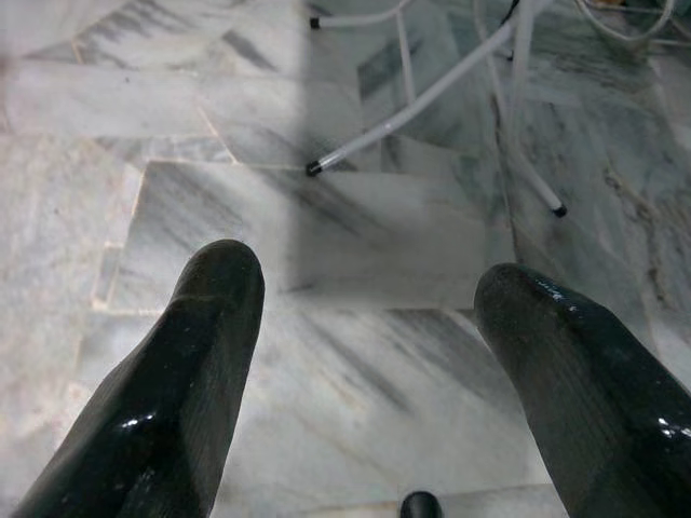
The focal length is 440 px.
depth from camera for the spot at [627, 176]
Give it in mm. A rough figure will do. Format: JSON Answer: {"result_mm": 1176}
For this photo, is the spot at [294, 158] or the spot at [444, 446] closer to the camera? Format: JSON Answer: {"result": "spot at [444, 446]"}
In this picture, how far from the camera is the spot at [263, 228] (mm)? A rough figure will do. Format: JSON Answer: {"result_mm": 846}
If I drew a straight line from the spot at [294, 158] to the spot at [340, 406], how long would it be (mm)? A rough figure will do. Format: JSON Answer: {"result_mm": 513}
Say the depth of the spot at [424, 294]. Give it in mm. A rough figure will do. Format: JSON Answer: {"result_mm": 861}
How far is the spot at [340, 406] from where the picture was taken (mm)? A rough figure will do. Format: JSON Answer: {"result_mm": 724}
